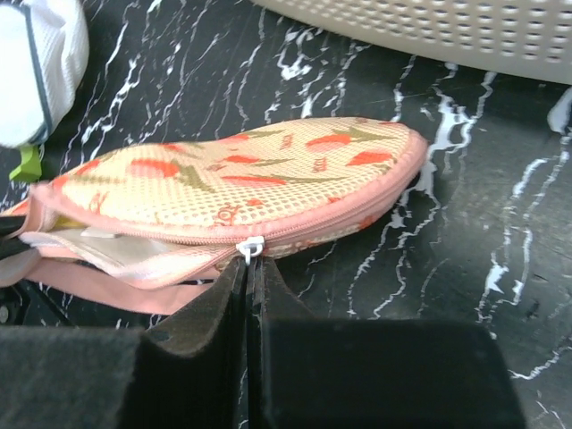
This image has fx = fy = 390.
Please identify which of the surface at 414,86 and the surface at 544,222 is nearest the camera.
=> The surface at 544,222.
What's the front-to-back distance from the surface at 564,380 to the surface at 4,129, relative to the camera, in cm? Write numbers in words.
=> Twenty-three centimetres.
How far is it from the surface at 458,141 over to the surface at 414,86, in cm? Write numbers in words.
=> Five centimetres.
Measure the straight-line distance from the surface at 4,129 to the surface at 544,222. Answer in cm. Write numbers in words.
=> Fifty-three centimetres.
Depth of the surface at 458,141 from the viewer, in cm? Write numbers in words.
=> Twenty-four centimetres.
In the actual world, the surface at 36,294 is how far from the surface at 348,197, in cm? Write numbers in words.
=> Forty-four centimetres.
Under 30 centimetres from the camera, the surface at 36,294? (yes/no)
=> No.
